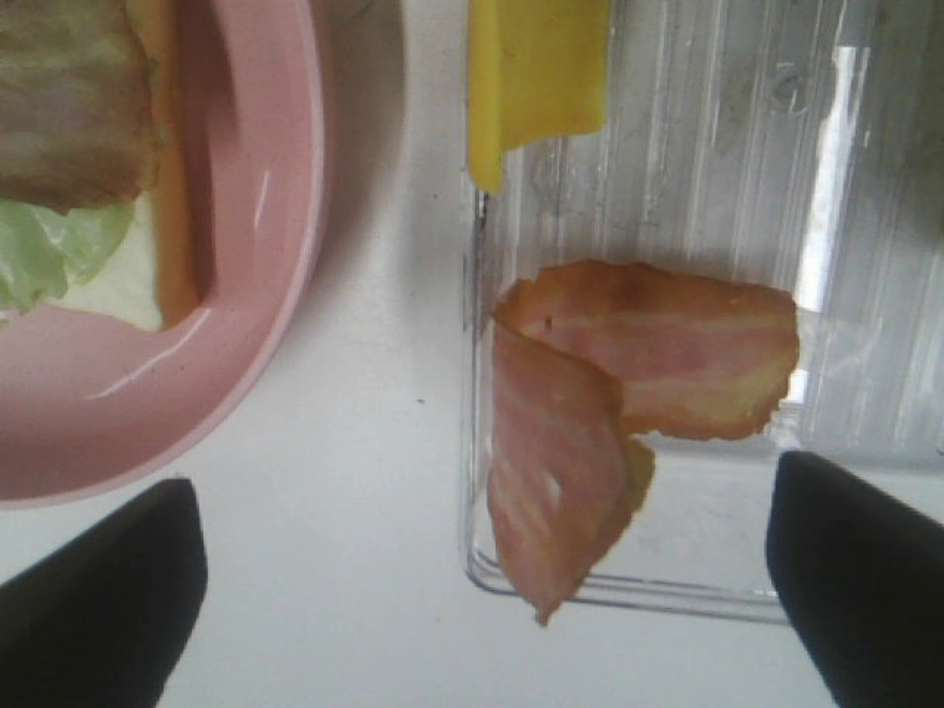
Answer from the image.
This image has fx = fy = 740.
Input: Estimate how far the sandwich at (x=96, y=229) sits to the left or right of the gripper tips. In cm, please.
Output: Probably 8.1 cm left.
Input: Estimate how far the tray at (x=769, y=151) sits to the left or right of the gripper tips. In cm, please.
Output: Probably 7.0 cm right.
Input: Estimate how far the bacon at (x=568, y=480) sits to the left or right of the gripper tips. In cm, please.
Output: Probably 1.6 cm right.
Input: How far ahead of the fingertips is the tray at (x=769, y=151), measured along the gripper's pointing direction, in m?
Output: 0.071 m from the fingertips.
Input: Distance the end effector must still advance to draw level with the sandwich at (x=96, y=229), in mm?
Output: Still 60 mm.
